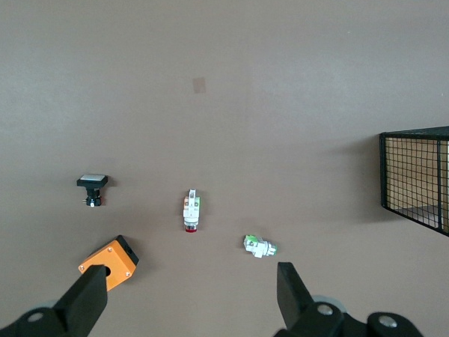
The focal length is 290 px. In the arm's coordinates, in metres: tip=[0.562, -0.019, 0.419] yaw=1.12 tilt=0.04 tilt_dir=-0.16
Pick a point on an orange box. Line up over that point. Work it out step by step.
Orange box: at (115, 254)
Going straight down, the gripper lands at: (204, 164)
Error right in the picture ≈ -0.171 m
Error up in the picture ≈ -0.157 m
Picture right, in the arm's axes = (cos(yaw), sin(yaw)) = (cos(1.12), sin(1.12)) = (0.436, 0.900)
Picture up, in the arm's axes = (-sin(yaw), cos(yaw)) = (-0.900, 0.436)
Move = error right × picture right + error up × picture up = -0.171 × (0.436, 0.900) + (-0.157) × (-0.900, 0.436) = (0.067, -0.222) m
Goal = tip + move = (0.562, -0.019) + (0.067, -0.222) = (0.629, -0.241) m
Length of the move = √(0.067² + (-0.222)²) = 0.232 m
Lined up before the move (within 0.02 m)? 0.232 ≥ 0.02, so no
